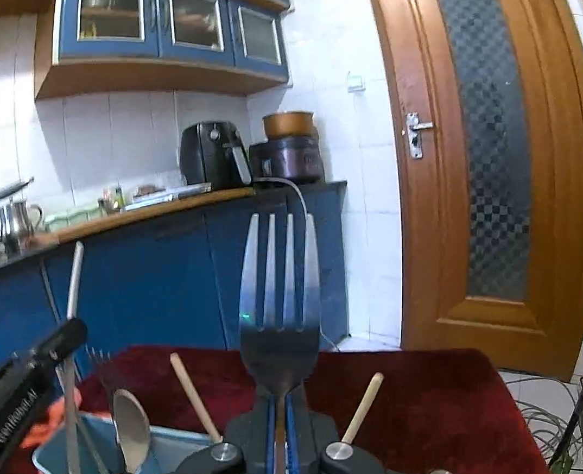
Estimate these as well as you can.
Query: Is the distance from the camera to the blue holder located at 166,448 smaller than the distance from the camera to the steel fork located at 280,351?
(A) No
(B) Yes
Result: A
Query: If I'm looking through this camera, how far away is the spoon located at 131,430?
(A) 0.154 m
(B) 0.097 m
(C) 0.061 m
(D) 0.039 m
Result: A
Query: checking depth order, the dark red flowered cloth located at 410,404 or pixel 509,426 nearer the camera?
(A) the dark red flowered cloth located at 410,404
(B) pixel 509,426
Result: B
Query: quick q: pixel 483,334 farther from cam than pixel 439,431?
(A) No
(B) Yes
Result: B
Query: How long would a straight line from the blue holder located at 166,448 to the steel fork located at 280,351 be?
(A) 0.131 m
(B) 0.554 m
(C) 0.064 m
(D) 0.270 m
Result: A
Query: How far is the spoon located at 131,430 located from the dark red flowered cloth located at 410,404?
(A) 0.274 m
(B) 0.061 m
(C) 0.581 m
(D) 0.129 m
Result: A
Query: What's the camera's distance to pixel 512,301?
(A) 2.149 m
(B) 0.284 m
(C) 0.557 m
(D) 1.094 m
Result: D
